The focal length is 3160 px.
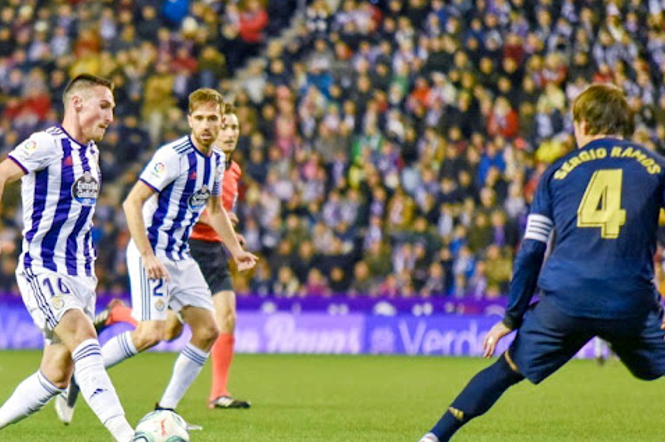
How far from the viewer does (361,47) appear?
169 ft

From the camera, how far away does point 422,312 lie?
153 feet

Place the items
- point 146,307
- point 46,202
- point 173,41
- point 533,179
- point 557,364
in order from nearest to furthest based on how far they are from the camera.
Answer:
point 557,364 < point 46,202 < point 146,307 < point 533,179 < point 173,41

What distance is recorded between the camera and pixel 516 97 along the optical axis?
156 feet

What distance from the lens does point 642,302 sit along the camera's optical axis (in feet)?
48.7

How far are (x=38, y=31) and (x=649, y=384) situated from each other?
22667 millimetres

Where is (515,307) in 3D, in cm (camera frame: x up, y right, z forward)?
(-42, 88, 1525)

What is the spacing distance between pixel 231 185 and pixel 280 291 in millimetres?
20792

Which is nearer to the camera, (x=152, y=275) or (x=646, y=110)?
(x=152, y=275)

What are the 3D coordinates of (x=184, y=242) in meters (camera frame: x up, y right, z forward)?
(-0.15, -1.06, 22.53)

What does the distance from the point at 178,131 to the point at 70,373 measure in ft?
107

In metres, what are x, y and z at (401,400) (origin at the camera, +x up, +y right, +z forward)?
(-1.65, 0.63, 28.93)

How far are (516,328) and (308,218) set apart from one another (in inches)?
1270

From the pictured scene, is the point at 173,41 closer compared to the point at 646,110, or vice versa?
the point at 646,110

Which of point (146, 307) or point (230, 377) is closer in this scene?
point (146, 307)

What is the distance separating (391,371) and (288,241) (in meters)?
9.10

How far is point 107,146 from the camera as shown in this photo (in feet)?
166

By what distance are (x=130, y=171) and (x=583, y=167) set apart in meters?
35.5

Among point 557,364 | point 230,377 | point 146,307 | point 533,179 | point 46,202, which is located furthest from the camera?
point 533,179

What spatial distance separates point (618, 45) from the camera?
4676 cm

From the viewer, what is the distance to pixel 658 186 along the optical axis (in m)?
14.9

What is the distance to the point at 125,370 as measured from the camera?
38.9m

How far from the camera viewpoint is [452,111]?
47723 millimetres
